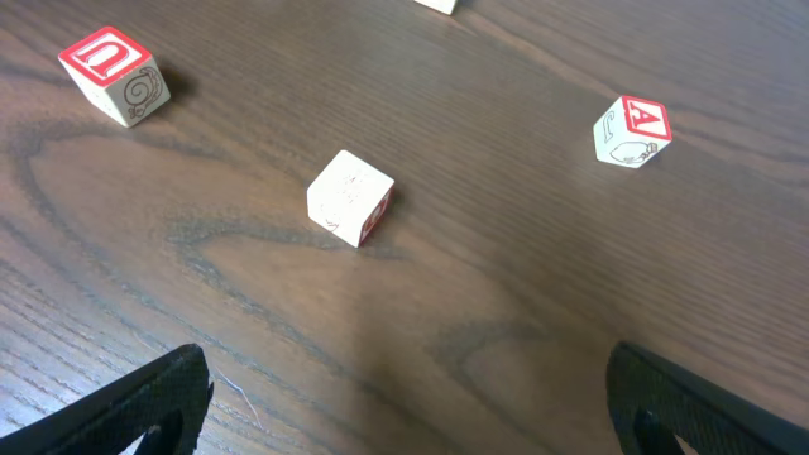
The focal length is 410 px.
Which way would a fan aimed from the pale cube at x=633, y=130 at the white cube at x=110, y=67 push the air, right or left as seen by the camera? Left.
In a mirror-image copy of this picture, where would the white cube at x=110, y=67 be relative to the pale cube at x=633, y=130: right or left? Right.
